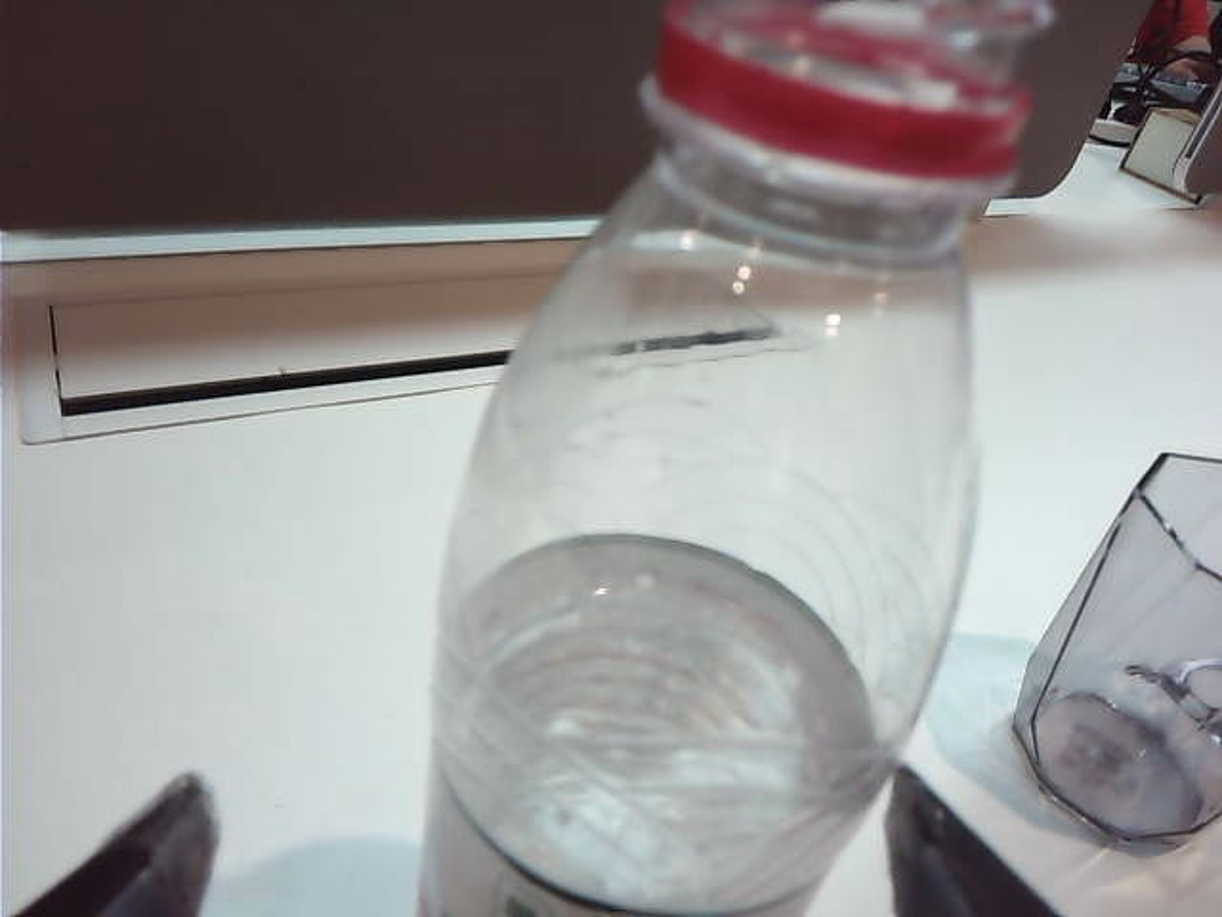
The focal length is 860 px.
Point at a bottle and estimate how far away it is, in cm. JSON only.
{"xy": [711, 533], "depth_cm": 36.3}
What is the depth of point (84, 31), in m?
0.38
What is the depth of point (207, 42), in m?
0.41
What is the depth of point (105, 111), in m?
0.41
